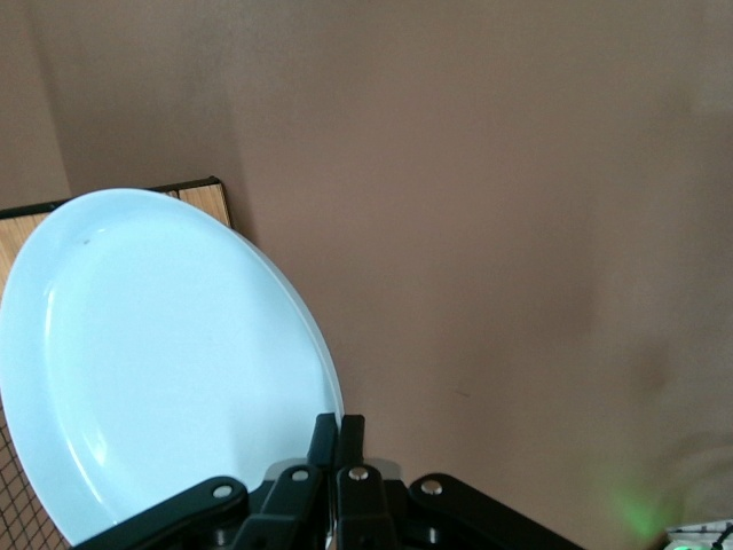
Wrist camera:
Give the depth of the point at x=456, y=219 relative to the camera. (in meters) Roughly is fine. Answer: Estimated at 0.51 m.
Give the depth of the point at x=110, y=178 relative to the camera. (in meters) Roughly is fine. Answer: Estimated at 0.46 m.
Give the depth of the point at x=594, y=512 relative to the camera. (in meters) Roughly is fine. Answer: Estimated at 0.65 m.
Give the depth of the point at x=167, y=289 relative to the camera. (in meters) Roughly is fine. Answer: Estimated at 0.18 m.
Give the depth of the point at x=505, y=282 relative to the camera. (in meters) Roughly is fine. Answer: Estimated at 0.54 m.
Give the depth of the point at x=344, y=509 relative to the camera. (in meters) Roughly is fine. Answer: Estimated at 0.10 m.
